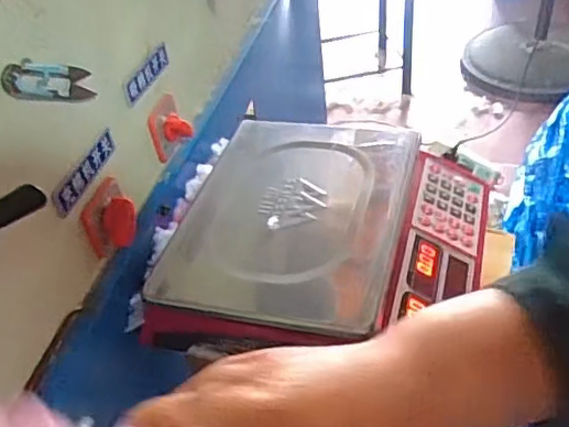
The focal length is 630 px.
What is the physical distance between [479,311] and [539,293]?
2.9 centimetres

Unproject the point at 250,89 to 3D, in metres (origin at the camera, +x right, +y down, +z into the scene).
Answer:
(-0.086, -0.312, 1.580)

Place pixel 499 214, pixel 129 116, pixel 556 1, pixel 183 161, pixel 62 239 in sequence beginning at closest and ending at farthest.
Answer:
1. pixel 62 239
2. pixel 129 116
3. pixel 183 161
4. pixel 499 214
5. pixel 556 1

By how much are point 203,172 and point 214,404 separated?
1.710 ft

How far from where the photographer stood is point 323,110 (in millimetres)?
1768

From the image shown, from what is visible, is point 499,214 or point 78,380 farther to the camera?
point 499,214

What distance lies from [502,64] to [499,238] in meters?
1.152

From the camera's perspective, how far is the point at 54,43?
0.520 meters

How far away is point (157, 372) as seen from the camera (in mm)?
892

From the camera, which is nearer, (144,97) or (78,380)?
(144,97)

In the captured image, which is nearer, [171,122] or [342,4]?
[171,122]

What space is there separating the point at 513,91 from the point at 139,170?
1302 mm

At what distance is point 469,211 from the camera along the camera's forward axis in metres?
0.714

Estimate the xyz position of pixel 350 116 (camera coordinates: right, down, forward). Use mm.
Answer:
(180, -265, 1705)

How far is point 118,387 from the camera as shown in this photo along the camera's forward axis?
900 mm

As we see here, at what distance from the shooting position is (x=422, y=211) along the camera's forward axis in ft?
2.256

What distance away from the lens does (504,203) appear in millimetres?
1276

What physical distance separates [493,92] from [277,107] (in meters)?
0.586

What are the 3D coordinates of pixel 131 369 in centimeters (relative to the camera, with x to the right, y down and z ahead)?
(-21.4, 21.8, 89.8)

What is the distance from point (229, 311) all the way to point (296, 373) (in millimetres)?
335

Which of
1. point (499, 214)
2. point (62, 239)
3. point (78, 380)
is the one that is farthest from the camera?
point (499, 214)

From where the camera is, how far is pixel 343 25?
1789 millimetres

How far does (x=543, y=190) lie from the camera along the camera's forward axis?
1182 mm
